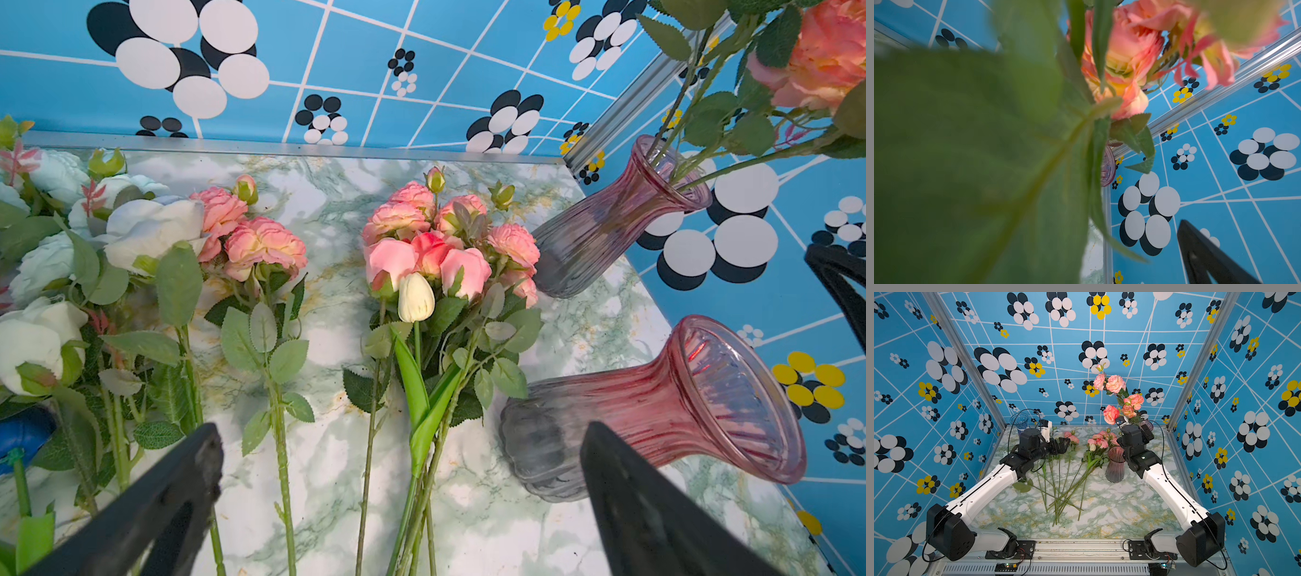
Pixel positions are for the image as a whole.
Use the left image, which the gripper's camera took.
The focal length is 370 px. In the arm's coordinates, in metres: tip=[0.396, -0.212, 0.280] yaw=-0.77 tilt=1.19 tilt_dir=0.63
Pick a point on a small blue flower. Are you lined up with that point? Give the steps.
Small blue flower: at (15, 436)
Spot straight below the gripper: (261, 517)
Error right in the picture ≈ -0.164 m
Error up in the picture ≈ 0.035 m
Picture right, in the arm's axes = (cos(yaw), sin(yaw)) = (cos(-0.77), sin(-0.77)) = (0.718, -0.696)
Picture up, in the arm's axes = (-sin(yaw), cos(yaw)) = (0.696, 0.718)
Move = error right × picture right + error up × picture up = -0.164 × (0.718, -0.696) + 0.035 × (0.696, 0.718) = (-0.093, 0.139) m
Target = tip + move = (0.396, -0.212) + (-0.093, 0.139) = (0.303, -0.073) m
Distance to move = √((-0.093)² + 0.139²) = 0.167 m
Lined up (within 0.02 m)? 0.167 ≥ 0.02, so no
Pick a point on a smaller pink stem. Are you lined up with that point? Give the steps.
Smaller pink stem: at (250, 238)
Spot straight below the gripper: (261, 517)
Error right in the picture ≈ -0.059 m
Error up in the picture ≈ 0.193 m
Picture right, in the arm's axes = (cos(yaw), sin(yaw)) = (cos(-0.77), sin(-0.77)) = (0.718, -0.696)
Picture up, in the arm's axes = (-sin(yaw), cos(yaw)) = (0.696, 0.718)
Move = error right × picture right + error up × picture up = -0.059 × (0.718, -0.696) + 0.193 × (0.696, 0.718) = (0.092, 0.180) m
Target = tip + move = (0.396, -0.212) + (0.092, 0.180) = (0.488, -0.032) m
Distance to move = √(0.092² + 0.180²) = 0.202 m
Lined up (within 0.02 m)? 0.202 ≥ 0.02, so no
